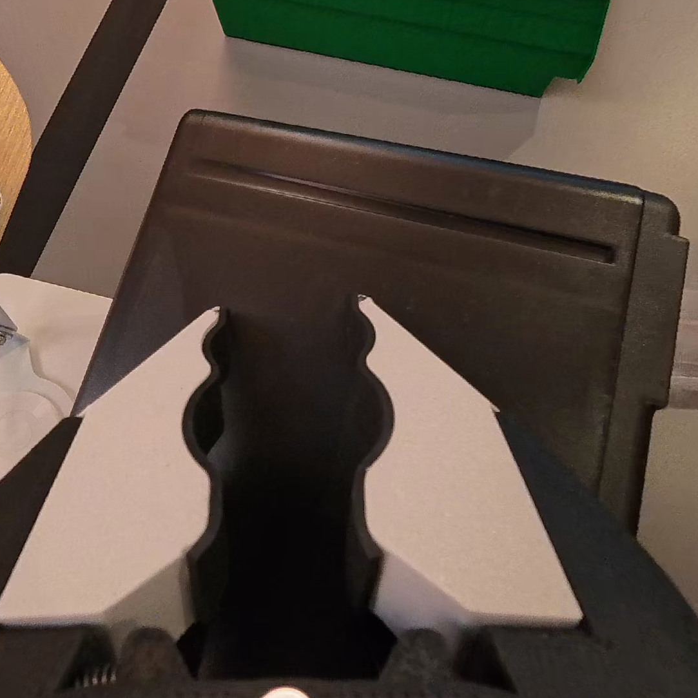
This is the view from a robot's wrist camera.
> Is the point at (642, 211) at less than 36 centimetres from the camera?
Yes.
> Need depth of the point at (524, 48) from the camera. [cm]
38.8 centimetres.
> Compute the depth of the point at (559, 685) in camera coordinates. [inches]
2.3 inches.
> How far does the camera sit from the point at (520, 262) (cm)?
16.1 centimetres.
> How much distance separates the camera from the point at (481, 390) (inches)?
5.9 inches.
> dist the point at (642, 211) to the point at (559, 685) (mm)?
147 millimetres.
